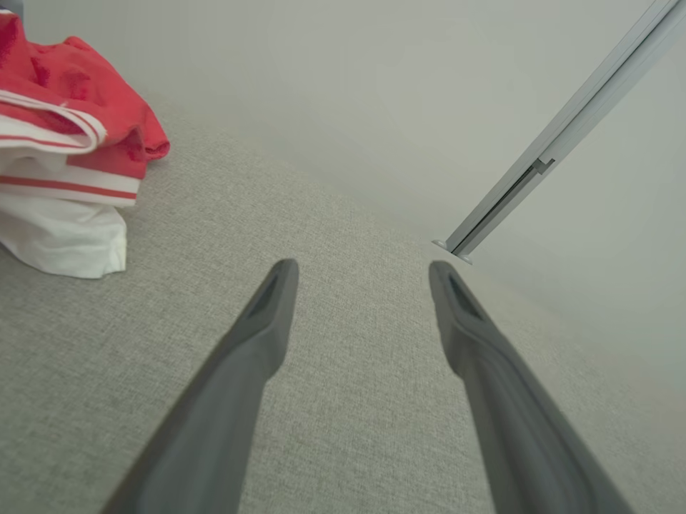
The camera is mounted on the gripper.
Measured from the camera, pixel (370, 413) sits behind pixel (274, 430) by 0.029 m.
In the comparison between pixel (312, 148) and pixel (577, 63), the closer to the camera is pixel (577, 63).
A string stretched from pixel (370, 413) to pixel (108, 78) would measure 0.291 m.
